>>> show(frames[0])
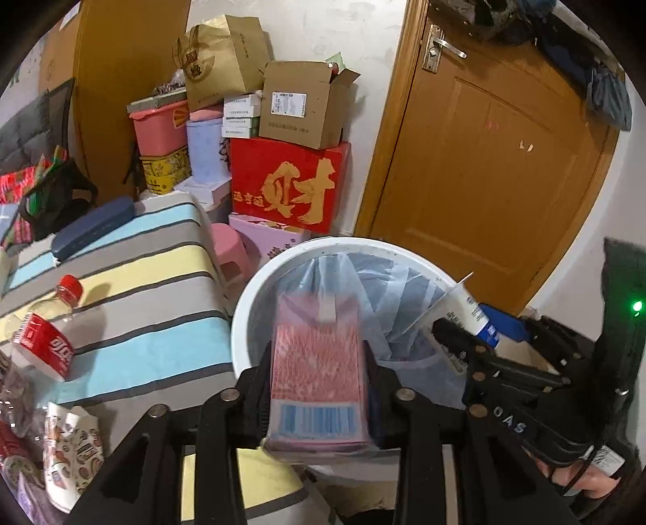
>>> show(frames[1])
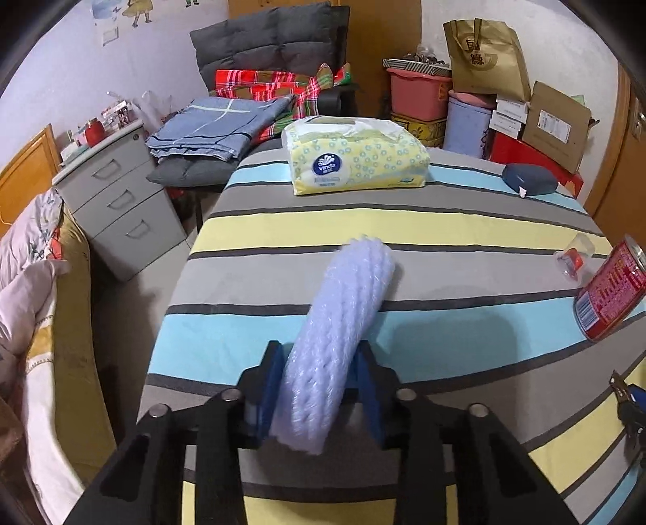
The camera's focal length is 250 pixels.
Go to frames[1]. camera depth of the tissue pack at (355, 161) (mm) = 195
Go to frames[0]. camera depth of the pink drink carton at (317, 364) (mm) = 82
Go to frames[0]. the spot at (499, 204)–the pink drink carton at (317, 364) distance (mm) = 921
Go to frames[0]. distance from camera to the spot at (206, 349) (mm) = 167
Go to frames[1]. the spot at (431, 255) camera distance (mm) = 168
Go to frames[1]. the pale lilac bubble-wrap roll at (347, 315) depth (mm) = 111
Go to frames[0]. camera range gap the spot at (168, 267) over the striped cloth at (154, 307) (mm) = 35
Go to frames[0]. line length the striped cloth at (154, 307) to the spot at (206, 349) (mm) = 69
